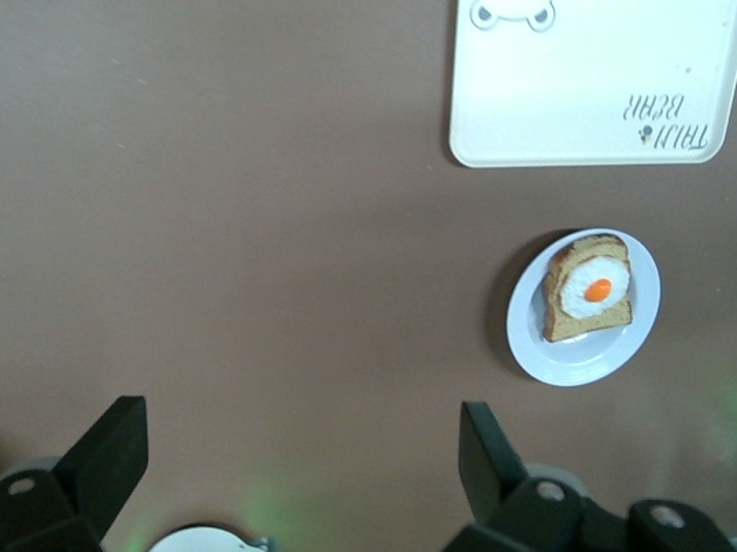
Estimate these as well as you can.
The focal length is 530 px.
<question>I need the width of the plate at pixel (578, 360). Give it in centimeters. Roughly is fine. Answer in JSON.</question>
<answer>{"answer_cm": 22}</answer>
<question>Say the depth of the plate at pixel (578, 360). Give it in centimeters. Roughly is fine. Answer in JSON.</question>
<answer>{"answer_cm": 72}</answer>
